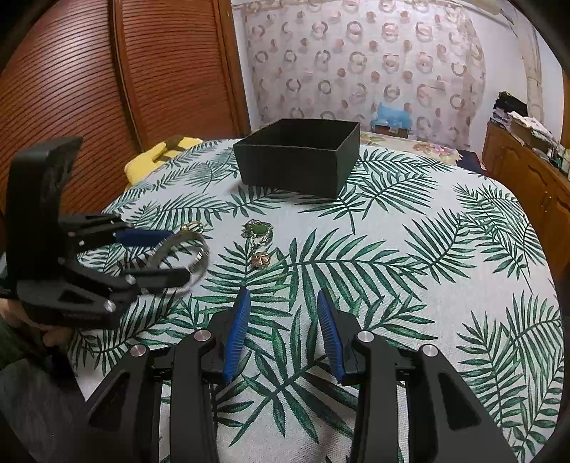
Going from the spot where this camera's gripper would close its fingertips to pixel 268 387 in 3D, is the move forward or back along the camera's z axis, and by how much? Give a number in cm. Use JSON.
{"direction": "back", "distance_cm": 2.2}

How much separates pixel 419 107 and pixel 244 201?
6.842 ft

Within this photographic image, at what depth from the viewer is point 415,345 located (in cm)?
11.0

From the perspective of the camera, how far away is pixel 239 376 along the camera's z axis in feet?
0.372

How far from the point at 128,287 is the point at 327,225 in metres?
0.173

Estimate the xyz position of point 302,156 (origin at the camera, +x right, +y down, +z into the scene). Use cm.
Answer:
(1.8, -8.5, 21.1)

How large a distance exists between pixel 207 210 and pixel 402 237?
0.212 m

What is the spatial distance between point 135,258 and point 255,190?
16.5cm

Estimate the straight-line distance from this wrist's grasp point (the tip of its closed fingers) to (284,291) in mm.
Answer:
27

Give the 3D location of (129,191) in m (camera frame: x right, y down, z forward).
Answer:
(-0.309, -0.097, 0.351)

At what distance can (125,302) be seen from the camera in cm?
11.0

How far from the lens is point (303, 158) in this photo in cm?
21.2

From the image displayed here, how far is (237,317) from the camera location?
9.3cm

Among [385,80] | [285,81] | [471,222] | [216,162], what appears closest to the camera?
[471,222]

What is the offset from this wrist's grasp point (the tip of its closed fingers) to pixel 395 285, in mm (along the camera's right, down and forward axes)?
(81, -3, 16)

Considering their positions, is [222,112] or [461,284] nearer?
[461,284]

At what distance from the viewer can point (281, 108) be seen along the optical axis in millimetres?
2018

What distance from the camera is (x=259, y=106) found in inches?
82.24

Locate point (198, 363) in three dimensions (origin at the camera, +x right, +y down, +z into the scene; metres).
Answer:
(-0.029, 0.041, 0.062)

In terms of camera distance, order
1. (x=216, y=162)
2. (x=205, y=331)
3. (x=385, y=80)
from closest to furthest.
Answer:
(x=205, y=331)
(x=216, y=162)
(x=385, y=80)

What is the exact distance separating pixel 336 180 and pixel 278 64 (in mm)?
2238

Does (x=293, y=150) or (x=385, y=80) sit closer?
(x=293, y=150)

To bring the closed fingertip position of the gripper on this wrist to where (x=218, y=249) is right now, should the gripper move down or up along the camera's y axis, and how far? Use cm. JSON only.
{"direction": "up", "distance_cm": 2.8}

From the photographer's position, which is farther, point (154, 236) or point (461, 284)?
point (154, 236)

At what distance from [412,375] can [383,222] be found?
0.513ft

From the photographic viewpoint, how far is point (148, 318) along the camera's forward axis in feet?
0.485

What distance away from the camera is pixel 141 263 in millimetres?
196
